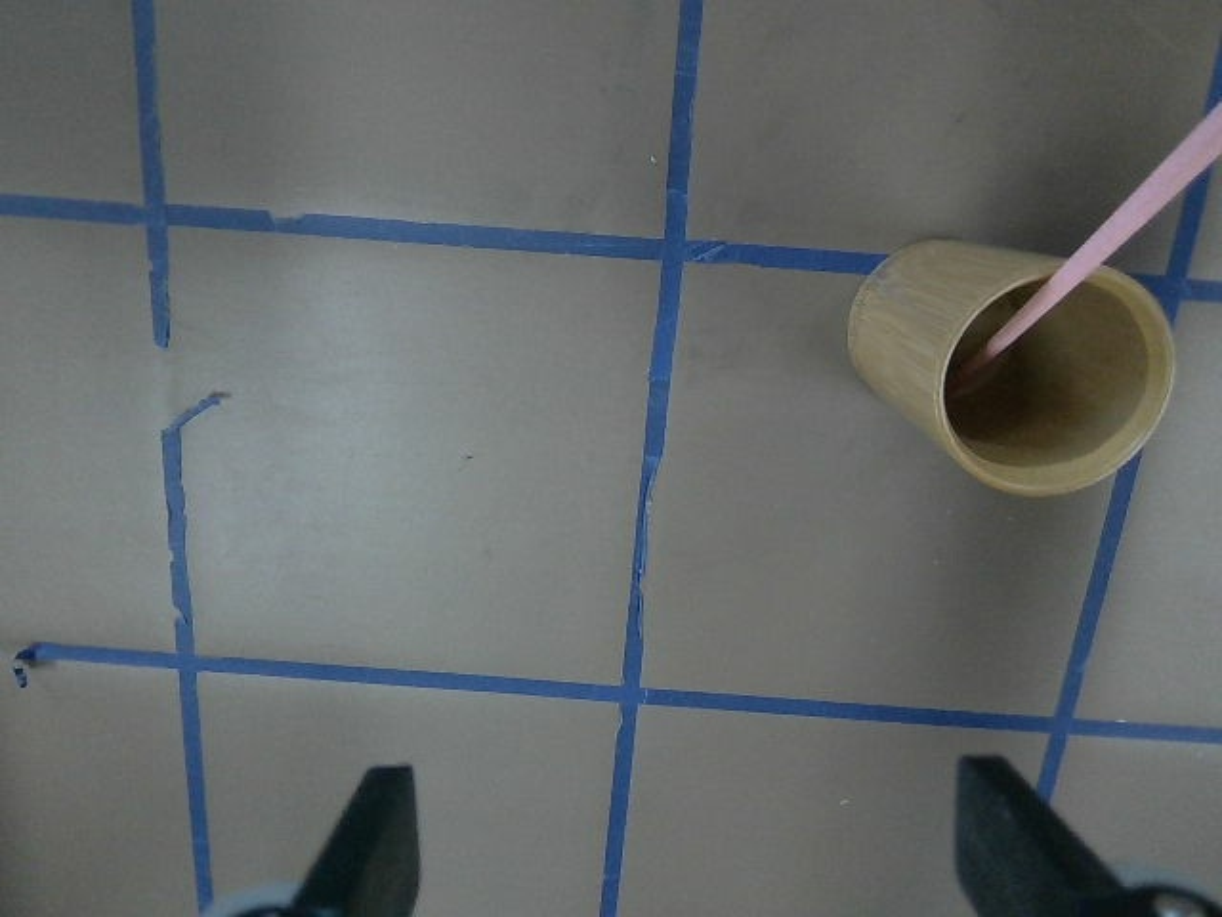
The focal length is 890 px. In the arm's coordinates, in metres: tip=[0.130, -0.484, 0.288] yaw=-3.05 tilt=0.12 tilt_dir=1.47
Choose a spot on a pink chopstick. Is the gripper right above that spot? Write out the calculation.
Pink chopstick: pixel (1135, 211)
Spot straight below the gripper: (652, 440)
Error right in the image ≈ 0.132 m
Error up in the image ≈ 0.101 m
Image right, in the arm's axes = (cos(yaw), sin(yaw)) = (cos(-3.05), sin(-3.05)) = (-0.996, -0.091)
Image up, in the arm's axes = (-sin(yaw), cos(yaw)) = (0.091, -0.996)
Move = error right * image right + error up * image up = 0.132 * (-0.996, -0.091) + 0.101 * (0.091, -0.996) = (-0.122, -0.113) m
Target = tip + move = (0.130, -0.484) + (-0.122, -0.113) = (0.008, -0.597) m
Distance to move = sqrt((-0.122)^2 + (-0.113)^2) = 0.166 m
Lined up (within 0.02 m)? 0.166 >= 0.02, so no
